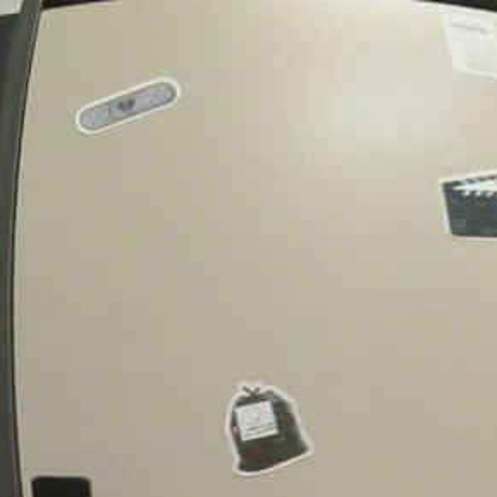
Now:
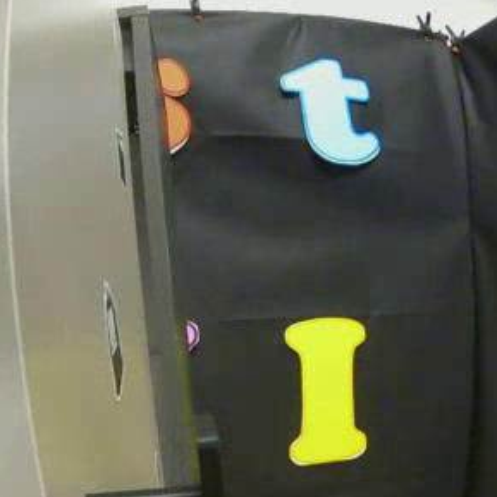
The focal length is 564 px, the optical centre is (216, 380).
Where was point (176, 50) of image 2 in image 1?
hidden
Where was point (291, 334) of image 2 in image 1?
hidden
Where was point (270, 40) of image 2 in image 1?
hidden
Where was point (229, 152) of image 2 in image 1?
hidden
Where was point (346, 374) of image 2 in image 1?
out of view
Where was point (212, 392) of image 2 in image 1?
hidden
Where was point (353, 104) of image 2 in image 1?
out of view
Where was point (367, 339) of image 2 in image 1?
out of view
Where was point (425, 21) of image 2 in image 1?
out of view
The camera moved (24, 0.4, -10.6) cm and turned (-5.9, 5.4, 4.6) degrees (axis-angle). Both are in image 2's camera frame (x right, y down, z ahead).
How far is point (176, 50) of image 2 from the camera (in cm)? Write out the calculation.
Same point in image 1: hidden, so can't triangulate
Depth by eye ≈ 85.6 cm
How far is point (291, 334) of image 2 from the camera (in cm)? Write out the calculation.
Same point in image 1: hidden, so can't triangulate
Depth by eye ≈ 94.6 cm
